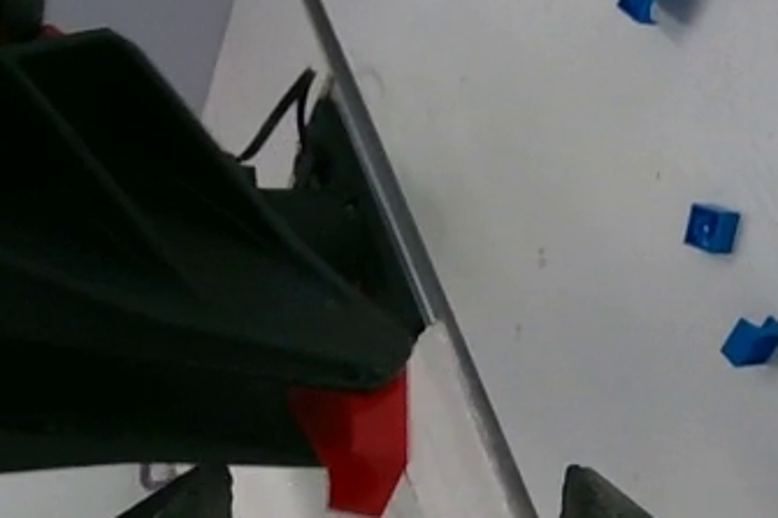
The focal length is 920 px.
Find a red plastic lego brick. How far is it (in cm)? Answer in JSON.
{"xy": [354, 430], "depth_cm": 15.2}
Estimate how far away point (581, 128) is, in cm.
40.5
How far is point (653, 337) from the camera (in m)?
0.38
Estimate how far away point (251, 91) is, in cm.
75.6
